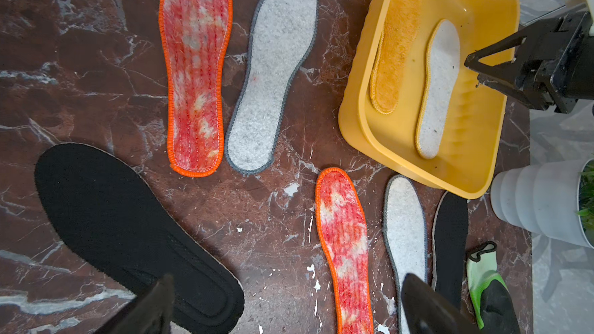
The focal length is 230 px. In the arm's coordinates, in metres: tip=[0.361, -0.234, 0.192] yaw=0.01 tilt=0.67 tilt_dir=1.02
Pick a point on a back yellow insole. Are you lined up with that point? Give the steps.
Back yellow insole: at (401, 24)
Where the gripper would land if lowered vertically: (228, 219)
Error right in the image ≈ 0.254 m
Error up in the image ≈ 0.267 m
Image right, in the arm's axes = (cos(yaw), sin(yaw)) = (cos(0.01), sin(0.01)) = (1.000, 0.010)
Image up, in the arm's axes = (-sin(yaw), cos(yaw)) = (-0.010, 1.000)
Move = error right · image right + error up · image up = 0.254 · (1.000, 0.010) + 0.267 · (-0.010, 1.000) = (0.251, 0.270) m
Goal = tip + move = (0.361, -0.234) + (0.251, 0.270) = (0.612, 0.036) m
Length of the move = √(0.251² + 0.270²) = 0.369 m
Lined up (within 0.02 m)? 0.369 ≥ 0.02, so no
